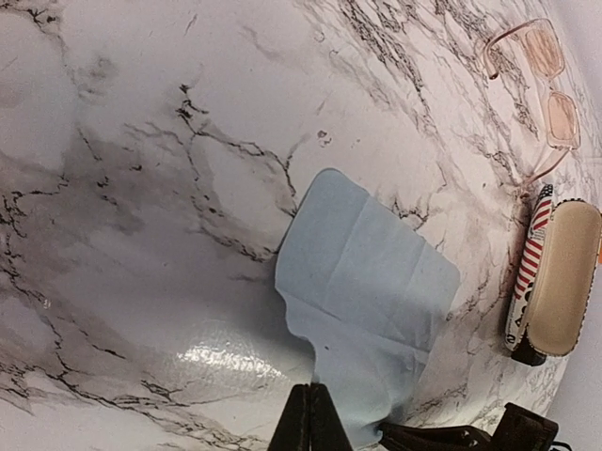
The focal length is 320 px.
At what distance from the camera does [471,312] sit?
0.223 m

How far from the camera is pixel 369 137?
15.2 centimetres

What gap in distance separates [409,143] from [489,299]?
0.161 metres

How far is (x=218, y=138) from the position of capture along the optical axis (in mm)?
117

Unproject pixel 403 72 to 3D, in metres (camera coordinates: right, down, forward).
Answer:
(0.055, -0.091, 0.160)

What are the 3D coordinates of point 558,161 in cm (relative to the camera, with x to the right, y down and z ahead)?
(32.0, -9.0, 31.0)

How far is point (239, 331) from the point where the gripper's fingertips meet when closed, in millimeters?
49

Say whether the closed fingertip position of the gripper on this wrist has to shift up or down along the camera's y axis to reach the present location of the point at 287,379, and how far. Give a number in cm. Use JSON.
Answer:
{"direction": "down", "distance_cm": 1.9}

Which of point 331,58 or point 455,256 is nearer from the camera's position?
point 331,58

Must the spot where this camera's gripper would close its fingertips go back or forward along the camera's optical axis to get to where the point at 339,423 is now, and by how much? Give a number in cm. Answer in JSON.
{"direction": "back", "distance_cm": 2.4}

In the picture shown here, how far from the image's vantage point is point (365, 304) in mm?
164

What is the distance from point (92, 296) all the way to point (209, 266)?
0.048m

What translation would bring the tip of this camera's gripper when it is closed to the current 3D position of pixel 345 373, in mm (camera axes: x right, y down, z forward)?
(20, 25, 69)

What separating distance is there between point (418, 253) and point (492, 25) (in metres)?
0.226

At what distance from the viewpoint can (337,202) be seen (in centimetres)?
14.7

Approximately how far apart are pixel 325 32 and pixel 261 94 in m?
0.050

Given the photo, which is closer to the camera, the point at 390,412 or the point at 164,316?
the point at 164,316

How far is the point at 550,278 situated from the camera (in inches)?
9.89

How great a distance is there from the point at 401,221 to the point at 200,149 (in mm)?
110

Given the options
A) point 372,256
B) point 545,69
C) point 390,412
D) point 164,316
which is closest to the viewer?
point 164,316

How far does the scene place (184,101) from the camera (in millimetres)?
108

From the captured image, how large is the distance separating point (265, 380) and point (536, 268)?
23.7cm

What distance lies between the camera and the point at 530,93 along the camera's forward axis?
25.5 centimetres

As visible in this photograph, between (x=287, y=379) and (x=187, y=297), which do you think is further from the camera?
(x=287, y=379)

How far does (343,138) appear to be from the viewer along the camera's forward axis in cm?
14.5

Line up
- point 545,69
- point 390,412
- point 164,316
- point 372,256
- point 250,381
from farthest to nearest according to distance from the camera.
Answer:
point 545,69 → point 390,412 → point 372,256 → point 250,381 → point 164,316

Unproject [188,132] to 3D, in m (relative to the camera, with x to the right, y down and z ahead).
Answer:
(-0.045, -0.038, 0.110)
